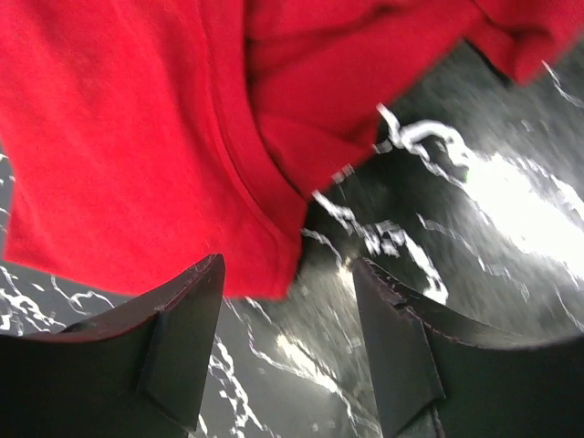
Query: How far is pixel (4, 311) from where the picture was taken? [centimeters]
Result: I'd estimate 30.1 cm.
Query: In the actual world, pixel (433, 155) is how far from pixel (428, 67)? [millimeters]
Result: About 40 mm, straight-line.
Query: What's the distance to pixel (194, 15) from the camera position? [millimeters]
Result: Maybe 161 mm.
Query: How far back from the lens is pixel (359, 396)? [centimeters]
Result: About 19.9 cm.
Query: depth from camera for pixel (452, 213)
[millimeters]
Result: Pixel (452, 213) sits about 167 mm away.
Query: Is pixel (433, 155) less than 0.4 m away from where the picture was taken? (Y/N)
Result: Y
